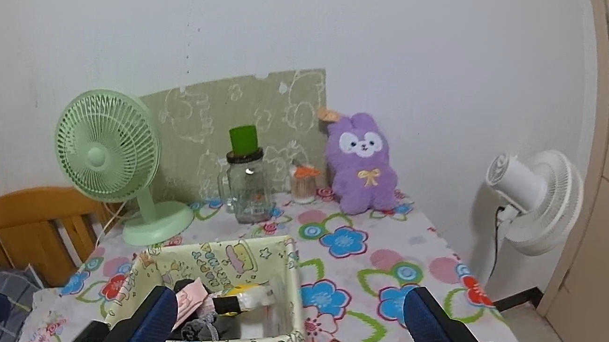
[request] Listing the green desk fan and the purple plush by position from left to right, someone accidentally reversed the order. Which ended up last, the green desk fan or the purple plush?
[reply] The green desk fan
[request] Seen from the camera, in which direction would pushing the green desk fan sideways never bring it nearer to the purple plush: right or left?
[reply] Left
